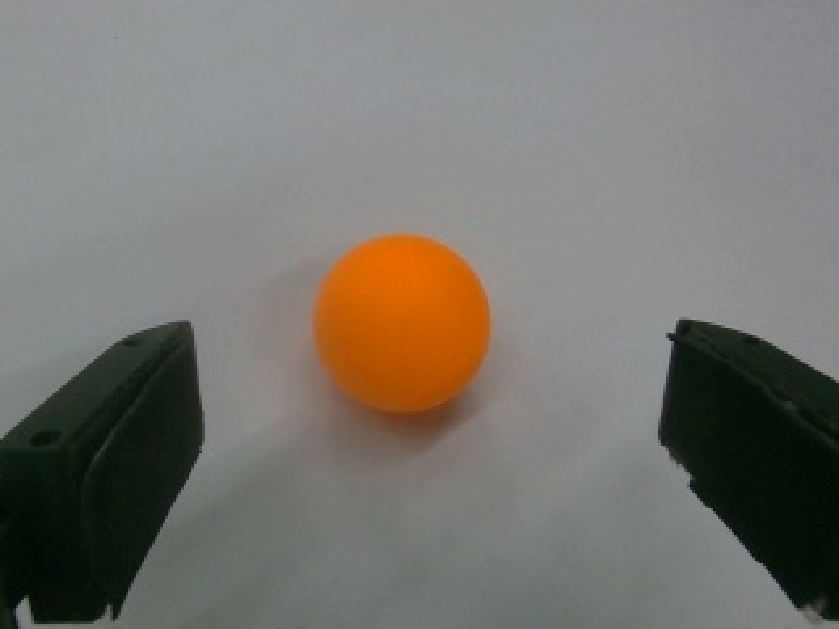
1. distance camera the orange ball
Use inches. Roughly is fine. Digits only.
4
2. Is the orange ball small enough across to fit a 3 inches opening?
Yes.
